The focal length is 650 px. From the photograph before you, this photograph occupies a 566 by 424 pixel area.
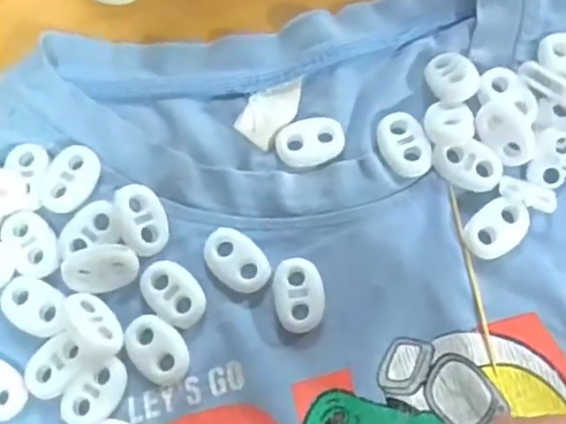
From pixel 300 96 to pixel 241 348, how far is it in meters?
0.084

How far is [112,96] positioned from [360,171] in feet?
0.290

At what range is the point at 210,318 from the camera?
0.660ft

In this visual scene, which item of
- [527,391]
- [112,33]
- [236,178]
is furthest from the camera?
[112,33]

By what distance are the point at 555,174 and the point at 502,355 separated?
6.0 centimetres

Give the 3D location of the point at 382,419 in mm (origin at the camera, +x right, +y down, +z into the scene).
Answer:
(29, 61, 189)

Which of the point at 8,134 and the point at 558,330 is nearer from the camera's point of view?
the point at 558,330

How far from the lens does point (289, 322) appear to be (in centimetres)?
19.5

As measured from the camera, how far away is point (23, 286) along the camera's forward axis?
0.664 feet

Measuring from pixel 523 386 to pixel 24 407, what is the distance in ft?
0.484

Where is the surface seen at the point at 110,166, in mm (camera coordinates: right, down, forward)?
(-56, -15, 214)

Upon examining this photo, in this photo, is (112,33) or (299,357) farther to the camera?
(112,33)

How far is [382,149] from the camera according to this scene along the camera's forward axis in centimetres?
20.8

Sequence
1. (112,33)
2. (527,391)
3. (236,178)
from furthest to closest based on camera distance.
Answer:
(112,33) > (236,178) > (527,391)

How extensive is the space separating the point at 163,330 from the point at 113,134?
0.068m

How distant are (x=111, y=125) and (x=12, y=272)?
5.7 cm

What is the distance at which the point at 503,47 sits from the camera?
8.55 inches

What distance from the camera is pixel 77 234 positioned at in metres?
0.205

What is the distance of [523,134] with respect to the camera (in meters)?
0.200

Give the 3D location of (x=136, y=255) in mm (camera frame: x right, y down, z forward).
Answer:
(-45, 13, 203)

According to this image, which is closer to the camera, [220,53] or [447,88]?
[447,88]

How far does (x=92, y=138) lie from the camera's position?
0.218 metres

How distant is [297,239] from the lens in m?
0.205
